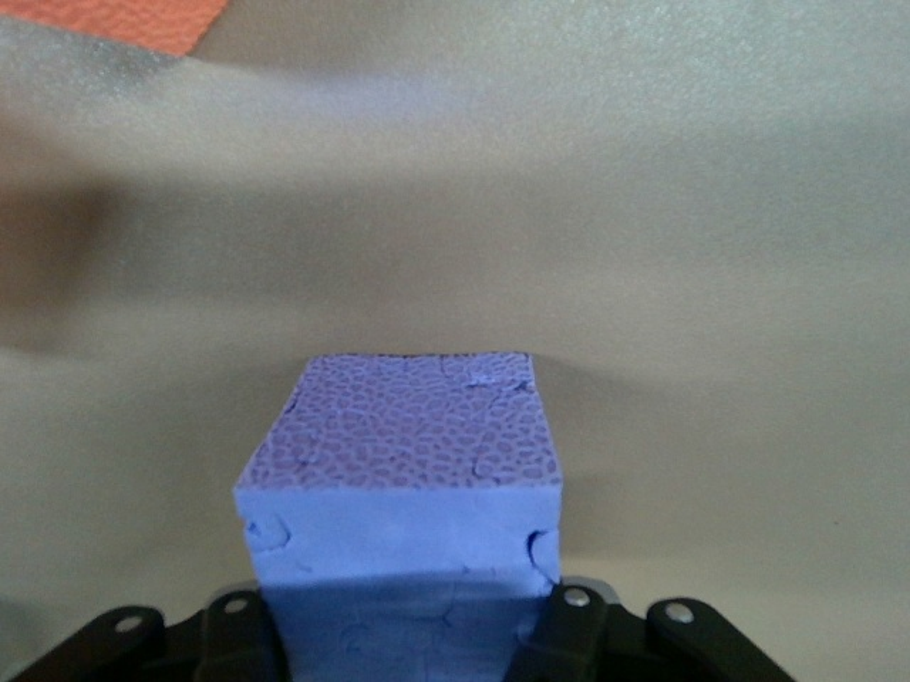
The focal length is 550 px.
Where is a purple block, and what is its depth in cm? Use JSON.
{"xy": [400, 490], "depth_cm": 10.0}
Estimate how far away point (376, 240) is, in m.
0.140
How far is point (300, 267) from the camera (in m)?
0.143
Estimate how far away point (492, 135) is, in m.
0.130
